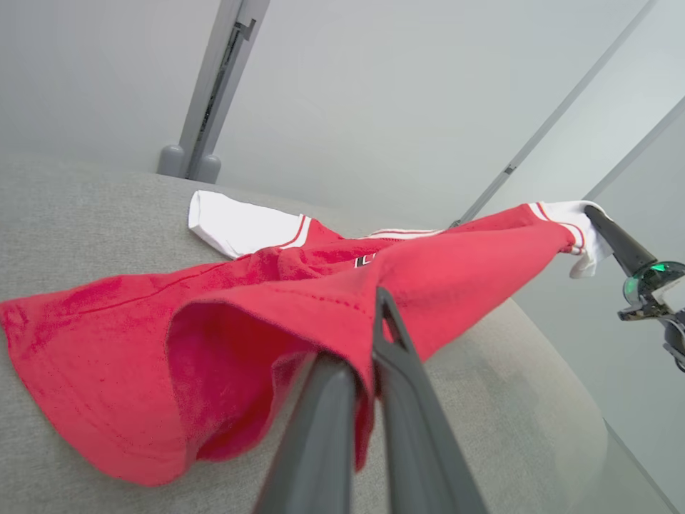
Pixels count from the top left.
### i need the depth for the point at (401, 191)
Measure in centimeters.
107.7 centimeters

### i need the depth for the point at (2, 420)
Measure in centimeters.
17.9 centimeters

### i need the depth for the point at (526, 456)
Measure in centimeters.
35.3 centimeters

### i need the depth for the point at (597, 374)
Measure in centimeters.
105.8 centimeters

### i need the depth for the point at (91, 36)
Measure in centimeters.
53.3 centimeters

